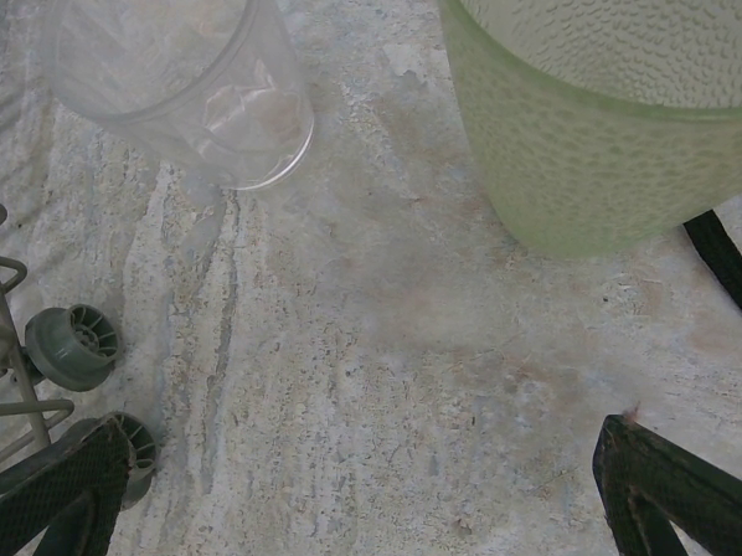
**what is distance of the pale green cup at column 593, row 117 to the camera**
67 millimetres.

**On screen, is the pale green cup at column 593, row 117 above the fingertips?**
Yes.

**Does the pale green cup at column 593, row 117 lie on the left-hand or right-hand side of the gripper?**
Right.

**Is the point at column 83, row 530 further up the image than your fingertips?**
No.

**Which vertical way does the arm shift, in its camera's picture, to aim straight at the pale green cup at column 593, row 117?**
Up.

